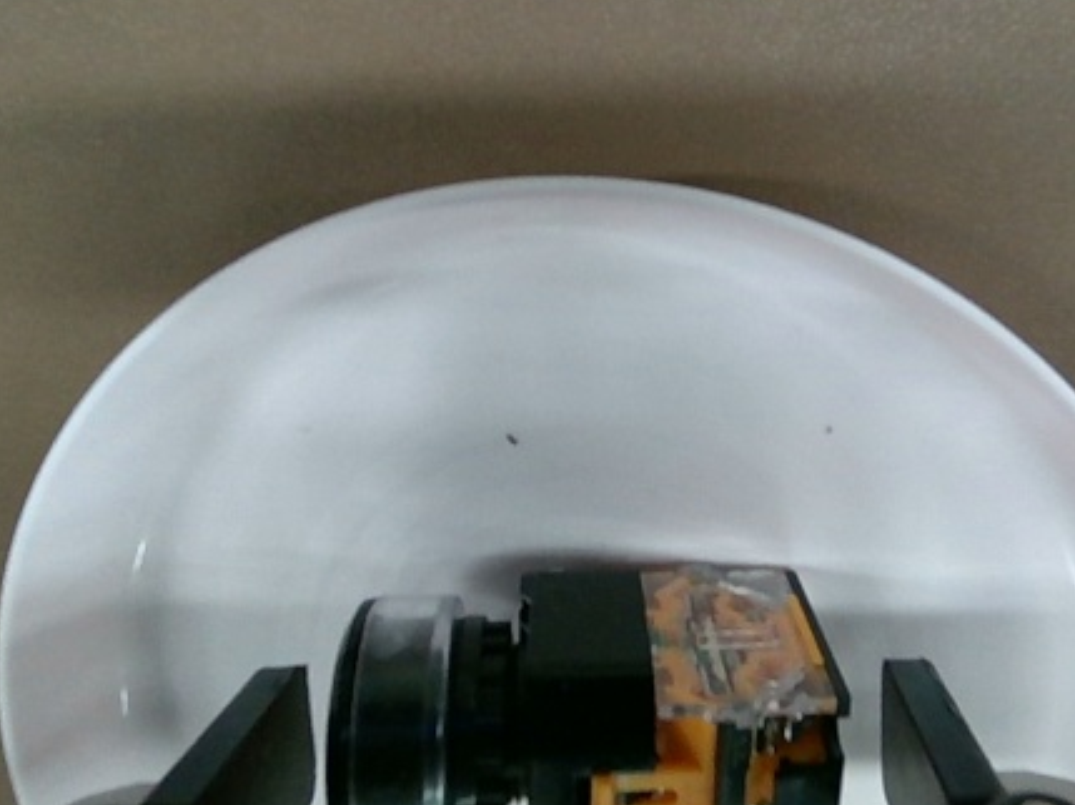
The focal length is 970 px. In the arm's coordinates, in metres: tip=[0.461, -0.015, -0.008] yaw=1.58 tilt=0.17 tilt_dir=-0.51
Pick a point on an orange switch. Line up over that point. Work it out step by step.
Orange switch: pixel (592, 713)
Where the gripper would land: (595, 680)
Offset right in the image ~ 0.005 m
Offset up in the image ~ 0.019 m (measured parallel to the ground, though from here the point appears below the landing spot)
Image right, in the arm's axes = (cos(yaw), sin(yaw)) = (cos(1.58), sin(1.58)) = (-0.009, 1.000)
Image up, in the arm's axes = (-sin(yaw), cos(yaw)) = (-1.000, -0.009)
Move = offset right * image right + offset up * image up = 0.005 * (-0.009, 1.000) + 0.019 * (-1.000, -0.009) = (-0.019, 0.005) m
Goal = tip + move = (0.461, -0.015) + (-0.019, 0.005) = (0.442, -0.010) m
Distance to move = sqrt((-0.019)**2 + 0.005**2) = 0.01965 m
Lined up before moving (within 0.02 m)? 0.01965 < 0.02, so yes
